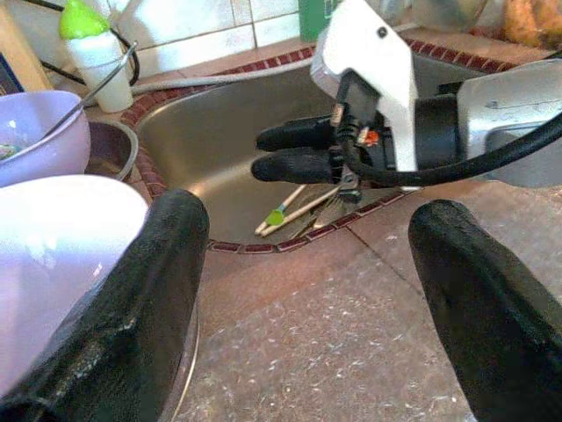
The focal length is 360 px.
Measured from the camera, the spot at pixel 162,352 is 69 millimetres away.
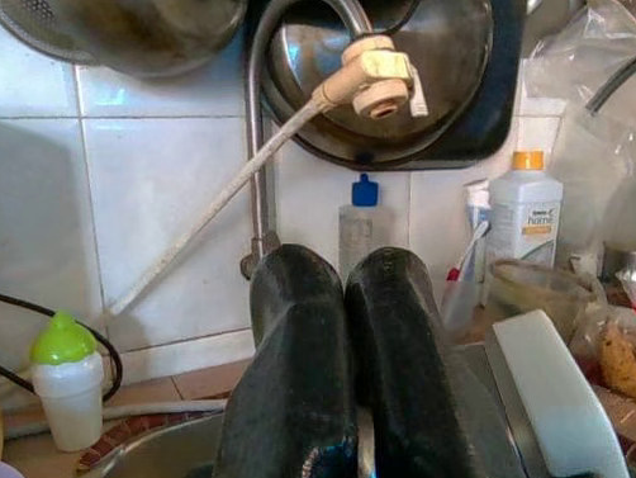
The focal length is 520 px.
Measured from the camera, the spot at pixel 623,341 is 518 millimetres away.
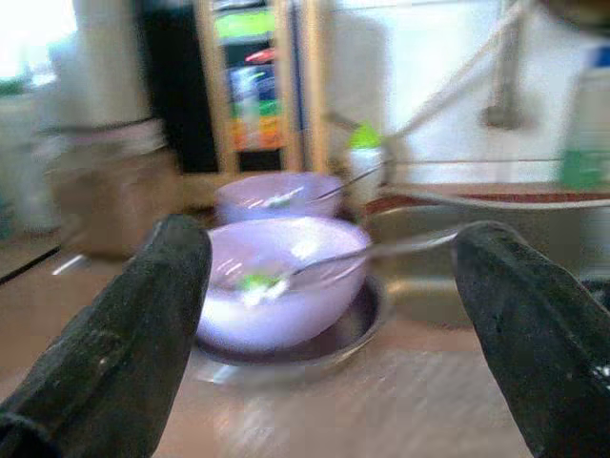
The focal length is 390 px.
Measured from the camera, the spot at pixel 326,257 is 316 millimetres away.
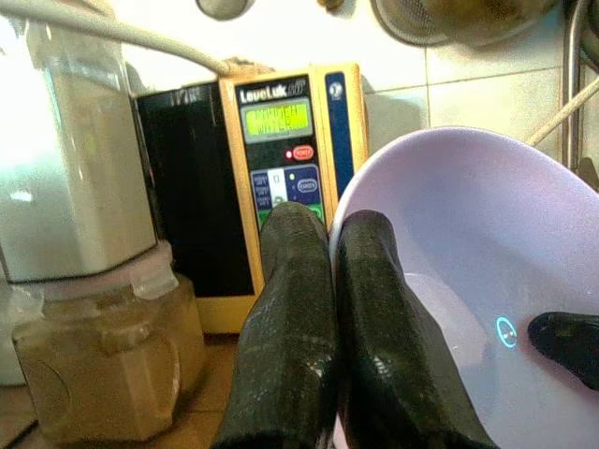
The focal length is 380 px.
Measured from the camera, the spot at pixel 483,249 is 160 millimetres away.
